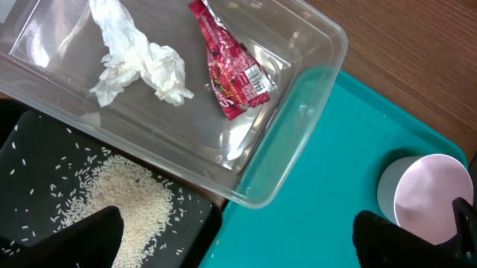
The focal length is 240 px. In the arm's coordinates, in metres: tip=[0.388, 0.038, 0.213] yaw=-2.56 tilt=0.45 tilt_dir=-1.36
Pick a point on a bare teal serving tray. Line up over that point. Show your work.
Bare teal serving tray: pixel (292, 234)
Spot straight below the gripper: (208, 154)
Offset right in the image ≈ 0.116 m
Offset up in the image ≈ -0.113 m
Image right, in the arm's axes = (cos(yaw), sin(yaw)) = (cos(-2.56), sin(-2.56)) = (-0.836, -0.549)
Image up, in the arm's axes = (-sin(yaw), cos(yaw)) = (0.549, -0.836)
Move = offset right · image right + offset up · image up = 0.116 · (-0.836, -0.549) + (-0.113) · (0.549, -0.836) = (-0.159, 0.031) m
Target = tip + move = (0.388, 0.038) + (-0.159, 0.031) = (0.229, 0.069) m
Length of the move = √((-0.159)² + 0.031²) = 0.162 m
Lined up already (within 0.02 m)? 0.162 ≥ 0.02, so no
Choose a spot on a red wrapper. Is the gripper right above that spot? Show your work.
Red wrapper: pixel (242, 85)
Spot straight below the gripper: (208, 154)
Offset right in the image ≈ 0.037 m
Offset up in the image ≈ 0.085 m
Image right, in the arm's axes = (cos(yaw), sin(yaw)) = (cos(-2.56), sin(-2.56)) = (-0.836, -0.549)
Image up, in the arm's axes = (-sin(yaw), cos(yaw)) = (0.549, -0.836)
Move = offset right · image right + offset up · image up = 0.037 · (-0.836, -0.549) + 0.085 · (0.549, -0.836) = (0.016, -0.091) m
Target = tip + move = (0.388, 0.038) + (0.016, -0.091) = (0.404, -0.053) m
Length of the move = √(0.016² + (-0.091)²) = 0.092 m
Lined up (within 0.02 m)? 0.092 ≥ 0.02, so no
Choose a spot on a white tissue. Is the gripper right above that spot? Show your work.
White tissue: pixel (138, 58)
Spot straight below the gripper: (208, 154)
Offset right in the image ≈ -0.074 m
Offset up in the image ≈ 0.104 m
Image right, in the arm's axes = (cos(yaw), sin(yaw)) = (cos(-2.56), sin(-2.56)) = (-0.836, -0.549)
Image up, in the arm's axes = (-sin(yaw), cos(yaw)) = (0.549, -0.836)
Move = offset right · image right + offset up · image up = -0.074 · (-0.836, -0.549) + 0.104 · (0.549, -0.836) = (0.119, -0.046) m
Target = tip + move = (0.388, 0.038) + (0.119, -0.046) = (0.507, -0.008) m
Length of the move = √(0.119² + (-0.046)²) = 0.128 m
Lined up (within 0.02 m)? 0.128 ≥ 0.02, so no
